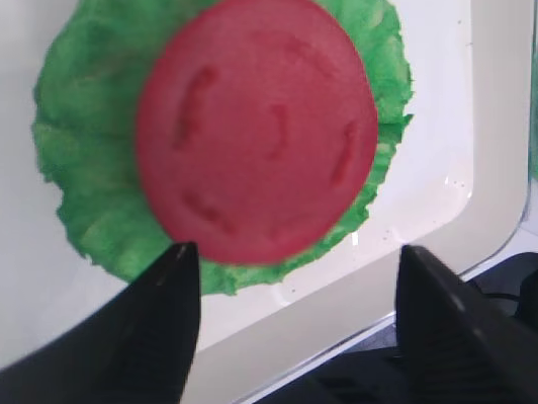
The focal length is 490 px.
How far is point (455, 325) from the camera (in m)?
0.084
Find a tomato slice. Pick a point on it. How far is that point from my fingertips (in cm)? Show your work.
Where the fingertips would meet: at (300, 264), depth ≈ 12.1 cm
Tomato slice: at (258, 124), depth ≈ 13.6 cm
Ahead = object depth - fingertip depth = 13.6 - 12.1 = 1.5 cm
Right of the fingertips ≈ -1.2 cm
Down from the fingertips ≈ -3.5 cm
Distance = √(ahead² + right² + down²) = √(1.5² + (-1.2)² + (-3.5)²) = 4.0 cm
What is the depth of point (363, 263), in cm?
22.9
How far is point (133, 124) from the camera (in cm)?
13.8
